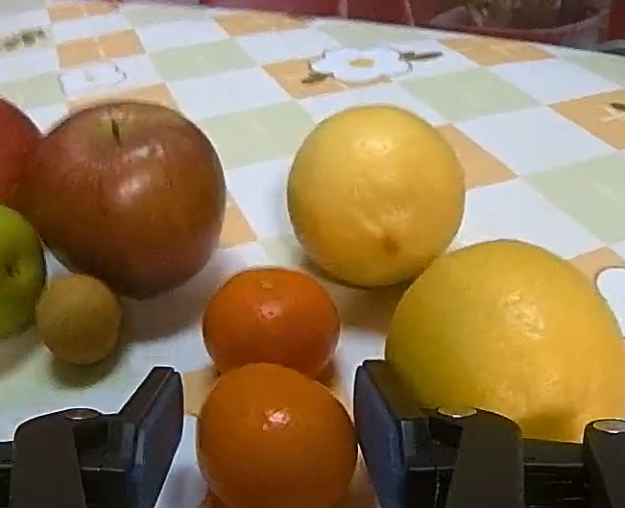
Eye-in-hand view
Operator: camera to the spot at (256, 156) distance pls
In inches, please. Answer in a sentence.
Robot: The depth is 12.3 inches.
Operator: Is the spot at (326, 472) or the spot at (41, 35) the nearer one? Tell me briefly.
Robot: Going with the spot at (326, 472).
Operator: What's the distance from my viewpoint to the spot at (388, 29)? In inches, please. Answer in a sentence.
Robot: The spot at (388, 29) sits about 17.5 inches away.
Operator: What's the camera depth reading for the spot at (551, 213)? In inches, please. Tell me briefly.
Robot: About 10.4 inches.
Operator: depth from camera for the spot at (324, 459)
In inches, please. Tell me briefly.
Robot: Roughly 5.2 inches from the viewpoint.
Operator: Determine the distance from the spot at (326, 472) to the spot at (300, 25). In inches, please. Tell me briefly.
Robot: 14.8 inches
